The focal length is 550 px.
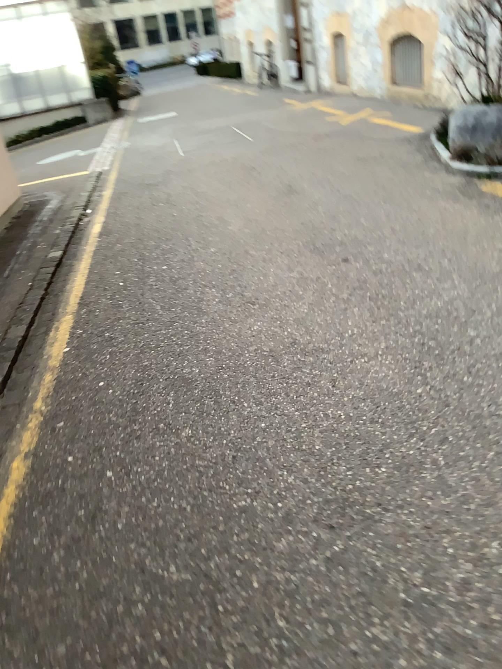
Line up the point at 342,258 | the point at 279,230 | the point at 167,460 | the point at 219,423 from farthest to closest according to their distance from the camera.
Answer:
the point at 279,230 > the point at 342,258 > the point at 219,423 > the point at 167,460

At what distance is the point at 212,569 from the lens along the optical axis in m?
1.62

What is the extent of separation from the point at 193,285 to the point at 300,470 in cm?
202

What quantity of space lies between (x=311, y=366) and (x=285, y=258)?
1.46m

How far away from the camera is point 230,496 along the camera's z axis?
1.88 meters

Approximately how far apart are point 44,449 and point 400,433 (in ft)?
4.76

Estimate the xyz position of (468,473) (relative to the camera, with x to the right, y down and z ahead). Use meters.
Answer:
(0.70, 0.47, 1.77)

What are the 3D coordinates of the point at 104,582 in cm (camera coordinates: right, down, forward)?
(-43, 77, 166)

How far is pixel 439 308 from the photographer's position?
9.11 ft

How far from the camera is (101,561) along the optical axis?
68.1 inches

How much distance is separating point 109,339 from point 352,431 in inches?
65.7

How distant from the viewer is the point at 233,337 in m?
2.93

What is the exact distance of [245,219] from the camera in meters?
4.77

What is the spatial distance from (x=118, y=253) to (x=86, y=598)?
3403mm

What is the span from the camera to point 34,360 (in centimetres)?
313

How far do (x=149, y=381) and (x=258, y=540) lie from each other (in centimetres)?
117

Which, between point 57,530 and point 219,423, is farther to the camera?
point 219,423

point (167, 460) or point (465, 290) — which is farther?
point (465, 290)

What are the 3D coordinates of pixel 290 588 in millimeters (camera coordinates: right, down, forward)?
(111, 716, 1518)

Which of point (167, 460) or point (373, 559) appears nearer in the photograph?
point (373, 559)

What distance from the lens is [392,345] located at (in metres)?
2.56

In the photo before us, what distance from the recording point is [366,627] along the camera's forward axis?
1380 millimetres

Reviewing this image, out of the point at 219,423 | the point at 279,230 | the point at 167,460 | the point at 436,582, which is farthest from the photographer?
the point at 279,230
